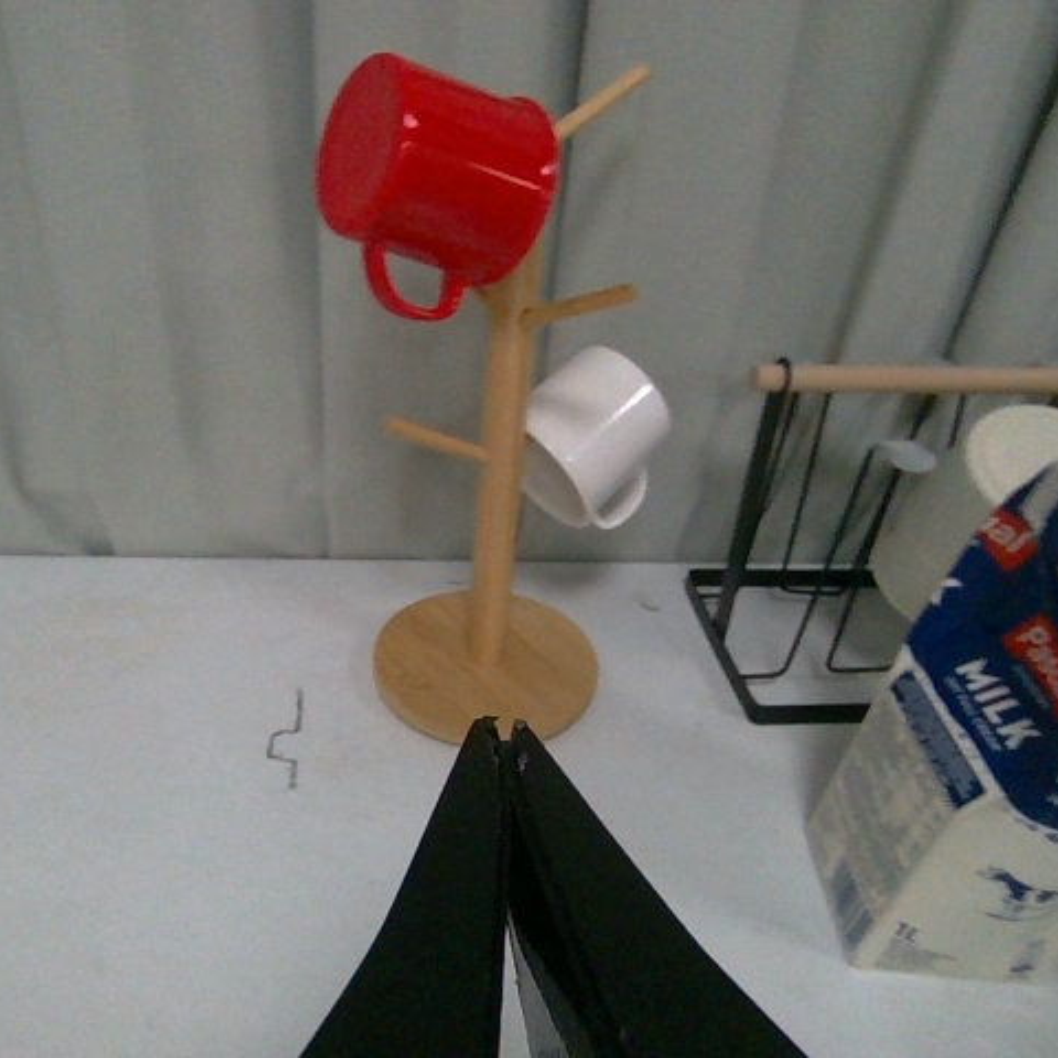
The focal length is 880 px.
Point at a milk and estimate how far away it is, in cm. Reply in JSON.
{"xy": [988, 772], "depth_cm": 29.4}
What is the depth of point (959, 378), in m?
0.428
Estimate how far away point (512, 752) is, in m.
0.091
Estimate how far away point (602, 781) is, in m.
0.434
